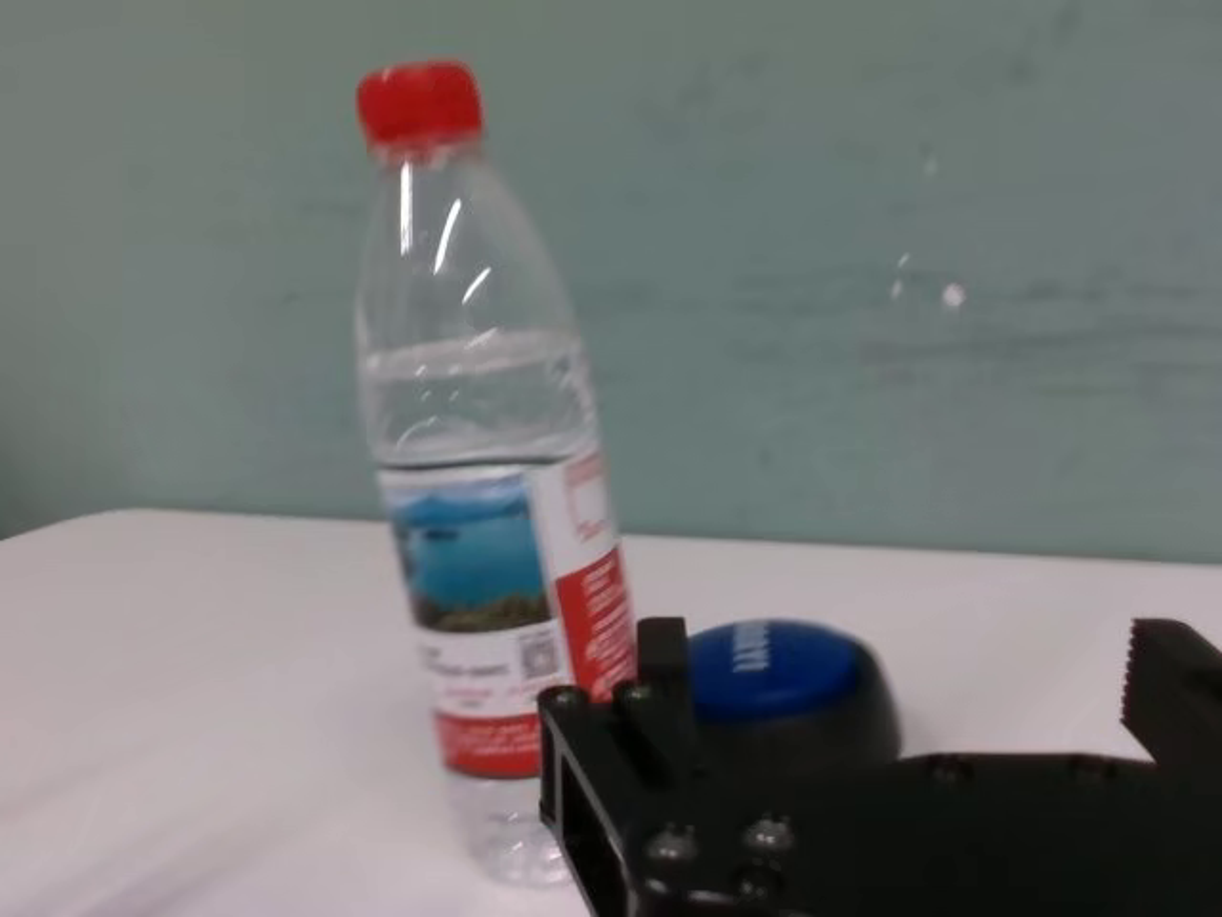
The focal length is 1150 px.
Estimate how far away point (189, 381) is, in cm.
86.3
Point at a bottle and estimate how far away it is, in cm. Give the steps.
Pixel: (478, 402)
Edges: (383, 491), (599, 452)
Span in pixels = sqrt((599 - 383)**2 + (491 - 452)**2) = 219 px
Actual span ~ 5.9 cm
Distance = focal length * actual span / span in pixels = 1150 * 5.9 / 219 = 31.0 cm
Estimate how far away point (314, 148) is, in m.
0.72
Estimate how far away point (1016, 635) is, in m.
0.45
